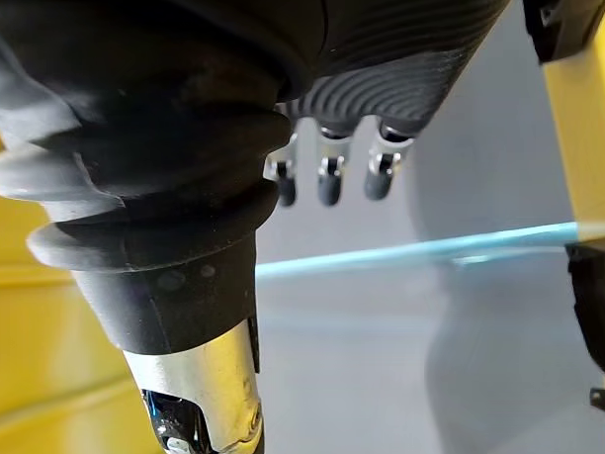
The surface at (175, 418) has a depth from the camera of 8 centimetres.
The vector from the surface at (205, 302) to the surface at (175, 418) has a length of 4 centimetres.
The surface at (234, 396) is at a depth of 9 centimetres.
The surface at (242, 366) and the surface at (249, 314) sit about 2 centimetres from each other.
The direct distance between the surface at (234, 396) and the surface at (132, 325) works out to 4 centimetres.
